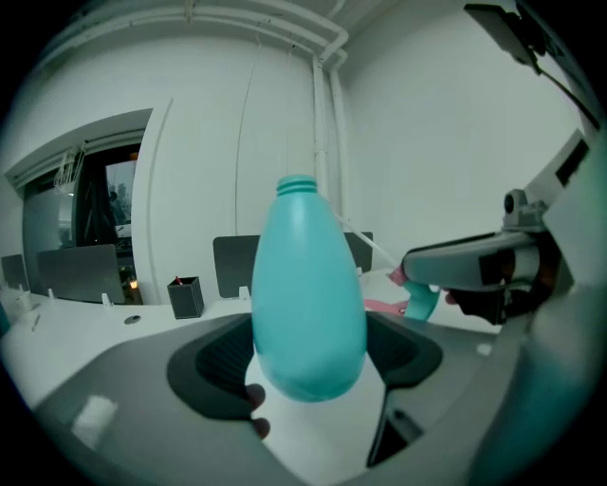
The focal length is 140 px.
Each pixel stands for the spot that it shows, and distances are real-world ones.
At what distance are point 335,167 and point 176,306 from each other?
113.4cm

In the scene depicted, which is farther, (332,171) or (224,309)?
(332,171)

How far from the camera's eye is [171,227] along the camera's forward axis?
0.530 metres

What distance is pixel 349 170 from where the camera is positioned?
90.7 cm

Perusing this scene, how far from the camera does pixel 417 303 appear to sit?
103 mm

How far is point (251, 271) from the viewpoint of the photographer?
508 millimetres

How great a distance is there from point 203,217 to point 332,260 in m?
0.750

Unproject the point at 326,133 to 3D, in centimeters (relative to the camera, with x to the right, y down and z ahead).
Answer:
(14.6, -71.4, 80.3)

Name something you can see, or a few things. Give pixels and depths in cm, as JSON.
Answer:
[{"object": "bottle", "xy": [308, 294], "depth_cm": 5.8}]

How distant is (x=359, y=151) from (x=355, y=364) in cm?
116.9

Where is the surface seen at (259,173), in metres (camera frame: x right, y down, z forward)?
(-0.246, -0.375, 0.719)

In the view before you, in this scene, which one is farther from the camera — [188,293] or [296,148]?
[296,148]

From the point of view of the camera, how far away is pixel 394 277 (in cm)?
12.1

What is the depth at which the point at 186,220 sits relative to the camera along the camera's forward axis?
56.6cm

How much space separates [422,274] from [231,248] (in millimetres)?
512

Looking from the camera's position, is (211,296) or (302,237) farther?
(211,296)

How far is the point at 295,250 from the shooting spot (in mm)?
62

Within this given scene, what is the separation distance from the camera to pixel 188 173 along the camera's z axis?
542mm
